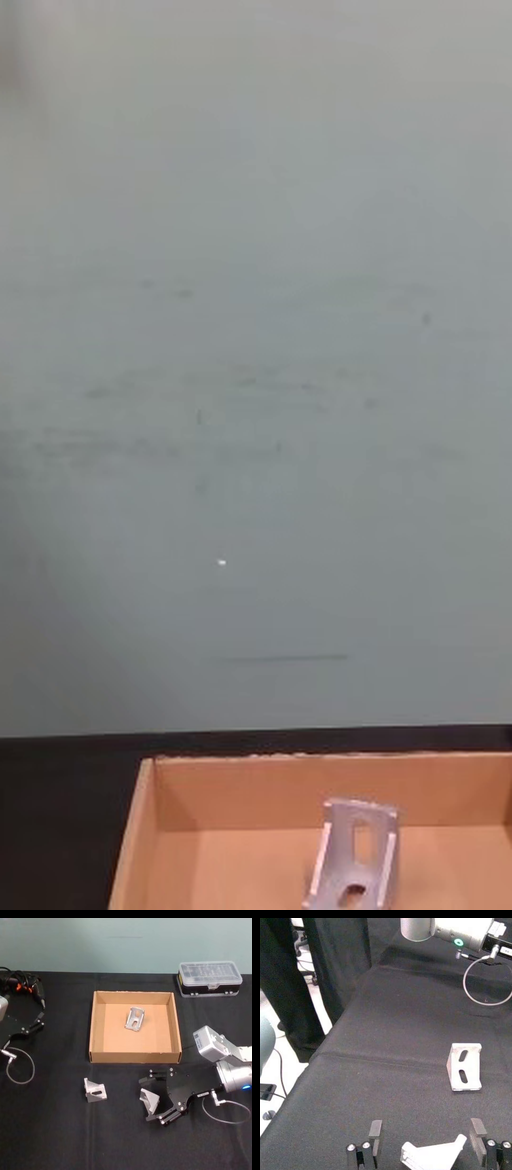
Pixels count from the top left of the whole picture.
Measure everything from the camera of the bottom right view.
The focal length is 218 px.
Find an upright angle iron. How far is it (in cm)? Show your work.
Pixel: (465, 1067)
Edges: (464, 1043), (464, 1090)
Apparent span = 1090 − 1043 = 47 px
True span ≈ 5.6 cm
Distance = focal length × true span ÷ apparent span = 218 × 5.6 ÷ 47 = 26.0 cm
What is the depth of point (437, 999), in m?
0.396
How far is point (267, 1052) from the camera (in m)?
0.320
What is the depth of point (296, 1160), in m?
0.193
